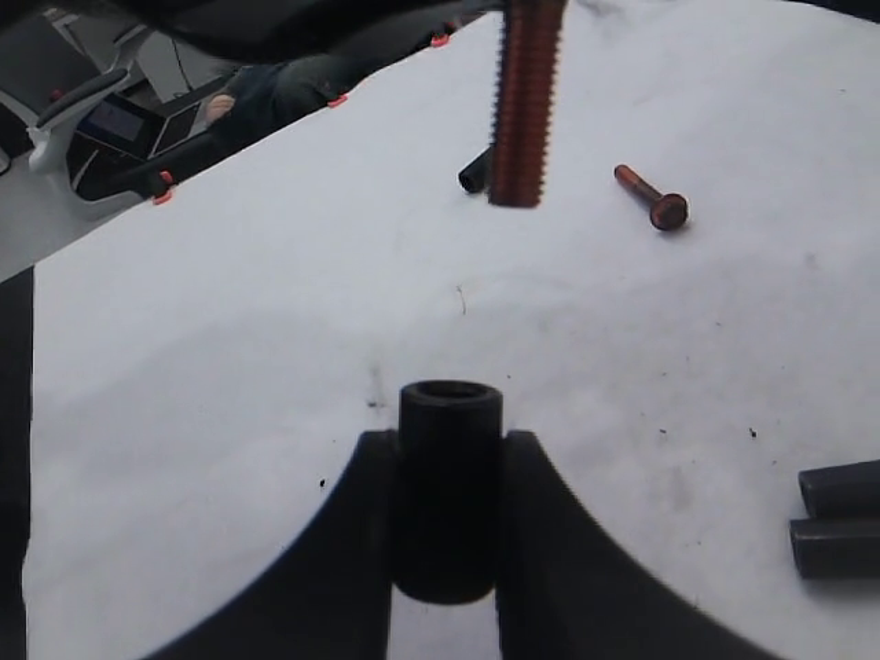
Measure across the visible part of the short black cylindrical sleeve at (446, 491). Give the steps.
True span ≈ 3.6 cm
Opposite edges: (439, 604), (453, 379)
Apparent span = √((453 - 439)² + (604 - 379)²) = 225 px
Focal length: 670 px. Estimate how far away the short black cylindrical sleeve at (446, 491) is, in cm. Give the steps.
Distance = focal length × true span / apparent span = 670 × 3.6 / 225 = 10.7 cm
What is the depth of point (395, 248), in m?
0.440
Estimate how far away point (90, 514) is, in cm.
34.1
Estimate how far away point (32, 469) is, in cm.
38.5
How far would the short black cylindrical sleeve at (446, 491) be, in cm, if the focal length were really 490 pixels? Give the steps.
Distance = focal length × true span / apparent span = 490 × 3.6 / 225 = 7.8 cm
